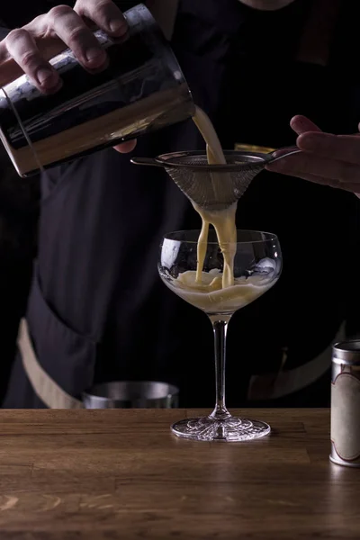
(1) distance from the glass stem at column 220, row 369 to the stainless steel tin at column 131, row 395?
A: 2.3 ft
B: 0.7 ft
C: 1.3 ft
D: 0.4 ft
Solution: B: 0.7 ft
(2) i need the depth for point column 210, row 100
A: 12.2 ft
B: 4.6 ft
C: 7.5 ft
D: 2.8 ft
Solution: B: 4.6 ft
(3) From where this photo was taken, how far away is point column 25, row 427?
A: 7.4 ft
B: 1.8 ft
C: 3.6 ft
D: 0.9 ft
Solution: C: 3.6 ft
(4) How far is the stainless steel tin at column 131, row 395 from me, looking through this camera?
A: 4.3 ft
B: 7.5 ft
Solution: A: 4.3 ft
(5) Find the distance between the etched glass foot at column 220, row 429 and the camera.
A: 1.7 ft
B: 3.6 ft
Solution: B: 3.6 ft
(6) Which is closer to where the photo was taken from, the glass stem at column 220, row 369 or point column 214, row 6?
A: the glass stem at column 220, row 369
B: point column 214, row 6
Solution: A: the glass stem at column 220, row 369
